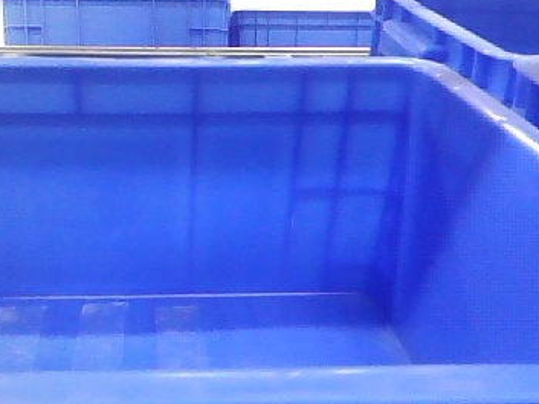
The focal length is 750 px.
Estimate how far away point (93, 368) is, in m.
0.455
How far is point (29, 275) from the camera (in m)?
0.503
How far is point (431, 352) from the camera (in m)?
0.432
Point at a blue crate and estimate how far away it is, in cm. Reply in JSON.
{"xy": [45, 11], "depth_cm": 141.3}
